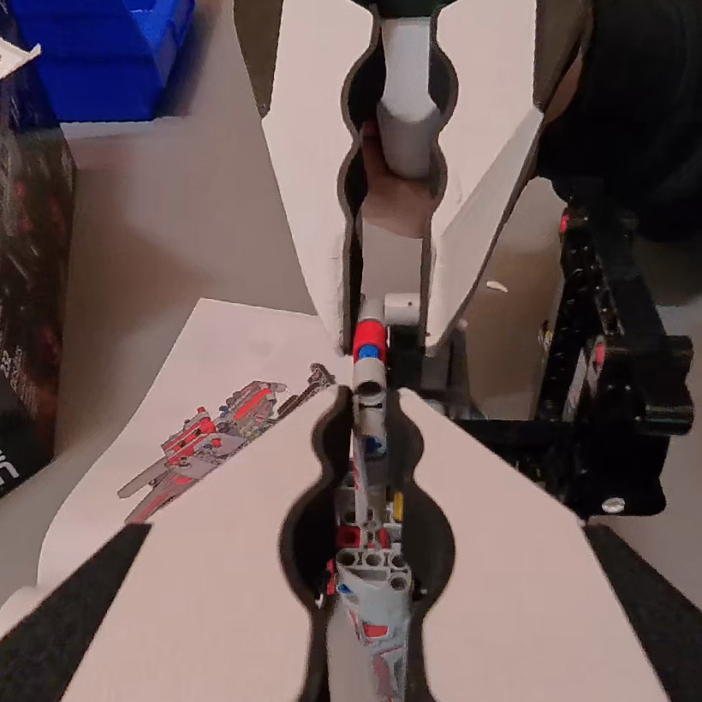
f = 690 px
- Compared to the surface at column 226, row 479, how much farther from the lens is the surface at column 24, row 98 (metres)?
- approx. 0.325 m
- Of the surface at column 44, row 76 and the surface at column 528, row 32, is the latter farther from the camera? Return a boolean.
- false
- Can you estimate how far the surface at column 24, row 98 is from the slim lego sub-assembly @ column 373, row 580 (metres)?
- approx. 0.380 m
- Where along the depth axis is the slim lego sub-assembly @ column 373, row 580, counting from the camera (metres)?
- approx. 0.164 m
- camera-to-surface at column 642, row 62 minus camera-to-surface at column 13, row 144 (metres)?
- approx. -0.064 m
